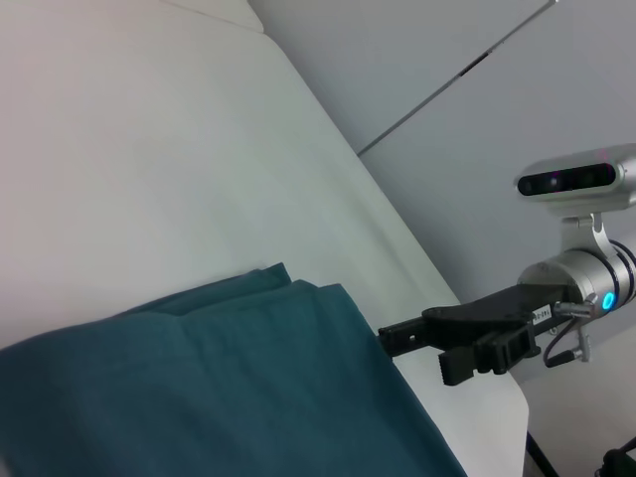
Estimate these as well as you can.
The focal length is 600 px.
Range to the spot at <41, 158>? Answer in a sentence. The camera sees the spot at <41, 158> at a depth of 33.6 cm.
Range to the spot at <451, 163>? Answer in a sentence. The camera sees the spot at <451, 163> at a depth of 80.9 cm.
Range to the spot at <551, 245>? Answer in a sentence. The camera sees the spot at <551, 245> at a depth of 78.2 cm.
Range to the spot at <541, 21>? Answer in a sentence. The camera sees the spot at <541, 21> at a depth of 73.5 cm.
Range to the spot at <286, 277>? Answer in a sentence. The camera sees the spot at <286, 277> at a depth of 43.6 cm.
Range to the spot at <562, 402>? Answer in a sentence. The camera sees the spot at <562, 402> at a depth of 246.4 cm.
